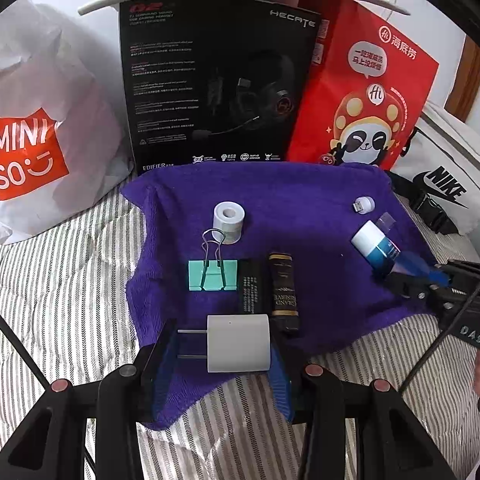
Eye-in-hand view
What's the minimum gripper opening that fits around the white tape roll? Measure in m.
0.027 meters.
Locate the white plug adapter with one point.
(238, 343)
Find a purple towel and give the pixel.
(300, 199)
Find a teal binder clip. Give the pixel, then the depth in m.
(212, 274), 0.198 meters
